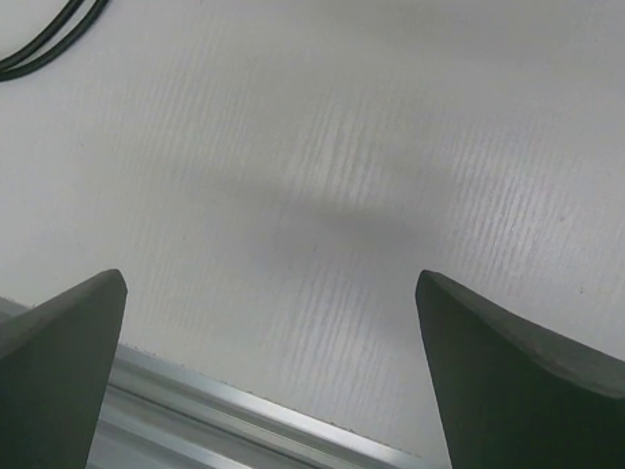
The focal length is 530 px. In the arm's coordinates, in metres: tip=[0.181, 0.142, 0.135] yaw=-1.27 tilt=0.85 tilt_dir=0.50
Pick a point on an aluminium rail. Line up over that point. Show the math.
Aluminium rail: at (213, 438)
Where the gripper would land: (324, 247)
Offset right in the image ≈ -0.064 m
Offset up in the image ≈ -0.110 m
Image right, in the arm's axes = (cos(yaw), sin(yaw)) = (cos(-1.27), sin(-1.27)) = (0.296, -0.955)
Image up, in the arm's axes = (-sin(yaw), cos(yaw)) = (0.955, 0.296)
Move = offset right × image right + offset up × image up = -0.064 × (0.296, -0.955) + (-0.110) × (0.955, 0.296) = (-0.124, 0.029) m
Target = tip + move = (0.181, 0.142) + (-0.124, 0.029) = (0.057, 0.171) m
Distance to move = √((-0.124)² + 0.029²) = 0.127 m
Lined up to begin with (within 0.02 m)? 0.127 ≥ 0.02, so no
